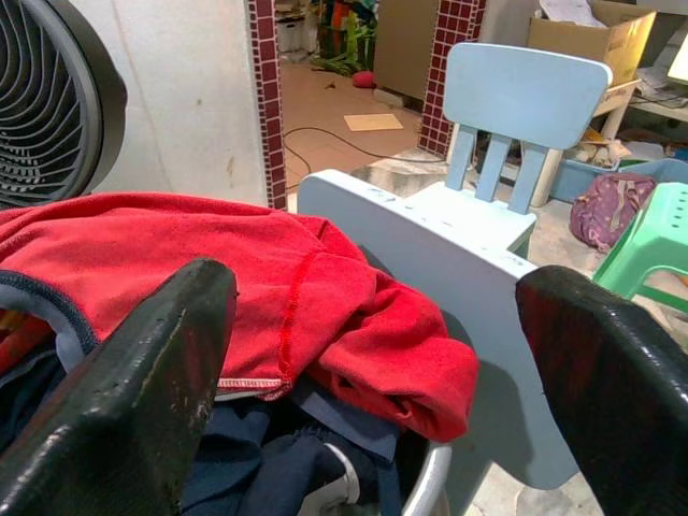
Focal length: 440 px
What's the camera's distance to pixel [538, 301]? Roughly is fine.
9 centimeters

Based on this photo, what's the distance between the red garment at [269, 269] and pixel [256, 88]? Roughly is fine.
94 centimeters

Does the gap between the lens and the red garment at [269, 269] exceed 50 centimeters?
No

